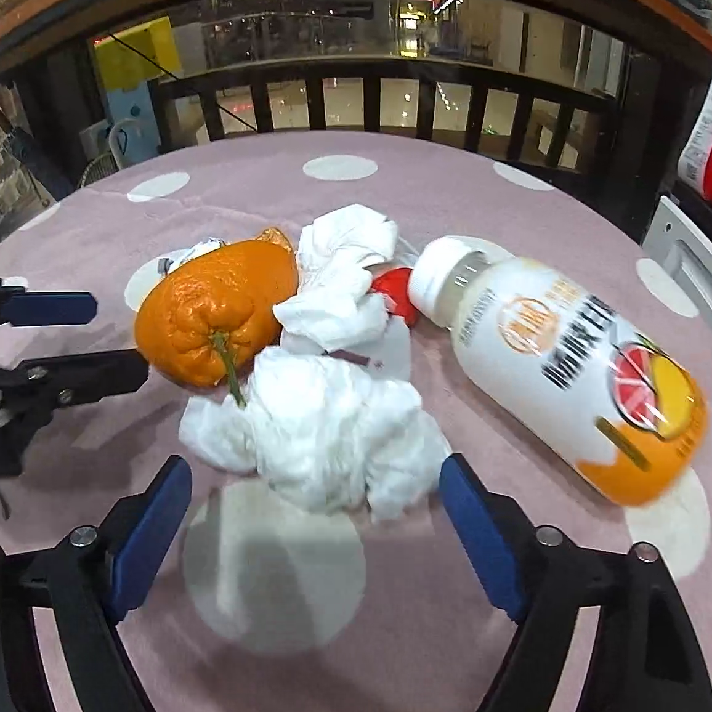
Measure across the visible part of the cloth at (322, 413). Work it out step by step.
Real size: about 5.6 cm
Edges: (292, 503), (341, 360)
Size in the image = sqrt((341 - 292)^2 + (503 - 360)^2) = 151 px
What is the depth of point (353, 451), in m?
0.122
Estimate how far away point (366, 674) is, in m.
0.096
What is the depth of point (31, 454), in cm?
15.6
